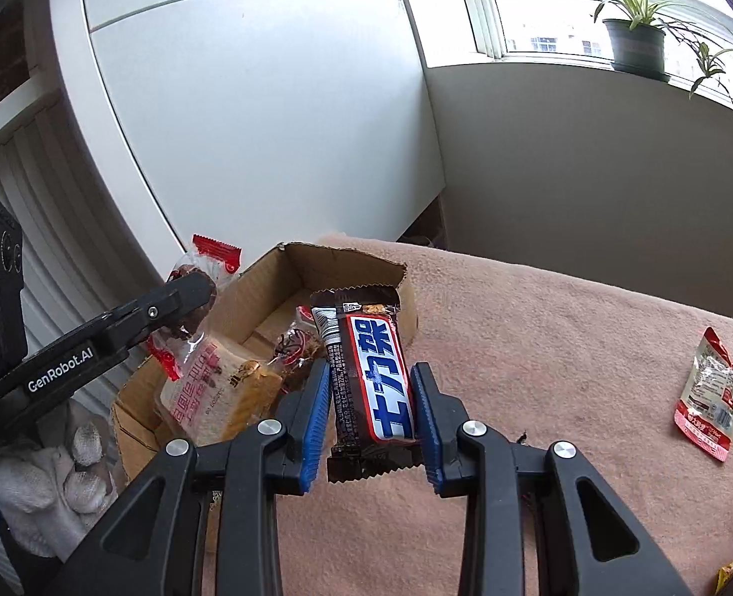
> need distance pixel column 224, row 194 to the chocolate bar at column 371, row 375
[m] Answer in JSON.
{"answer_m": 0.298}
> Is the pink cloth at column 566, row 350 or the chocolate bar at column 371, row 375 the nearer one? Answer in JSON.
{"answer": "chocolate bar"}
> Depth of pixel column 282, row 459 from the viewer in m? Answer in JSON.
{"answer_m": 0.072}
> Give the depth of pixel column 515, row 282 relative to the camera. [m] Answer in JSON.
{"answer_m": 0.272}
> What's the z-distance of pixel column 178, row 401 from the camera in m? Answer in JSON.
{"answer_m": 0.205}
> Depth estimate for pixel column 289, row 231, please. [m] Answer in JSON.
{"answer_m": 0.406}
